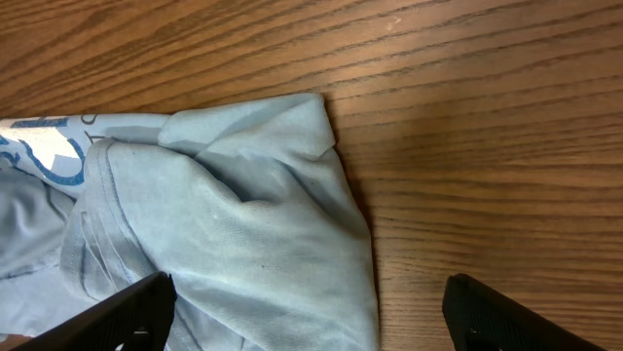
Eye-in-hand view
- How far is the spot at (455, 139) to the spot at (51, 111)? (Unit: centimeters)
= 29.6
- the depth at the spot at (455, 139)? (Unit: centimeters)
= 17.3
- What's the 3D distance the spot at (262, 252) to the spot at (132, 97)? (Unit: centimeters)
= 14.4
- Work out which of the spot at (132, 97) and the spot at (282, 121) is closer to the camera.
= spot at (282, 121)
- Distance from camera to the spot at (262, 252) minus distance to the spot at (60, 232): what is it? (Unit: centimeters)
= -7.4
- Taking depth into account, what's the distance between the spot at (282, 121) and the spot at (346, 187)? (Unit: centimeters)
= 5.5
